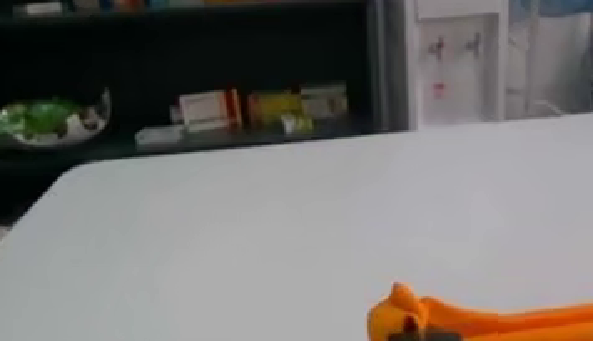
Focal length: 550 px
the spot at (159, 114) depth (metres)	1.93
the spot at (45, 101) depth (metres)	1.76
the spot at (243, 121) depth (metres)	1.87
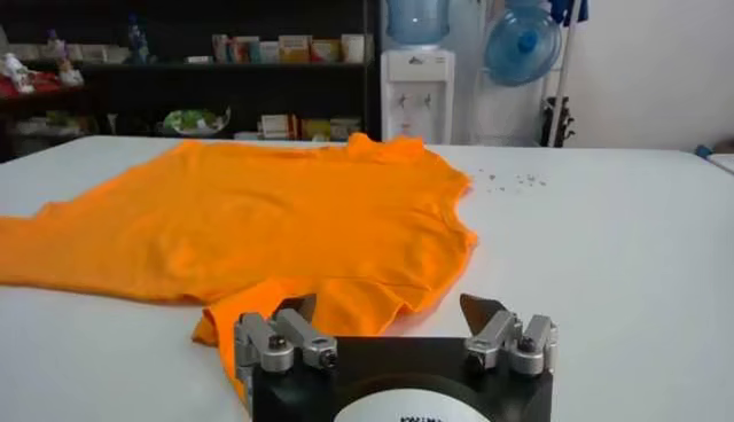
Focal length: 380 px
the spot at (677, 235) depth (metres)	0.40
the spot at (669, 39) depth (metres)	1.67
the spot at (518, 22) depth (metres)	1.45
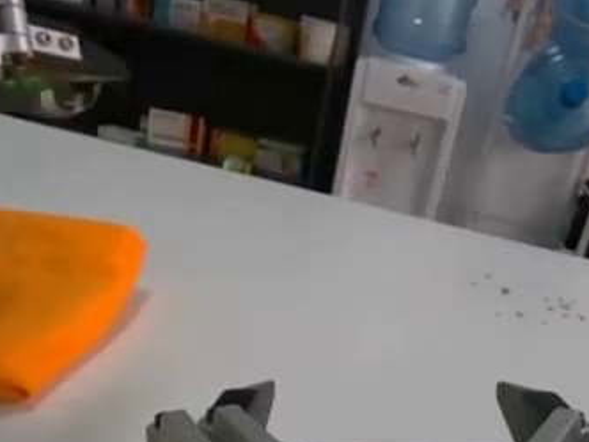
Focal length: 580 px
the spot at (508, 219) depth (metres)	1.93
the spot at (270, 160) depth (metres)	1.94
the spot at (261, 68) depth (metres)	1.96
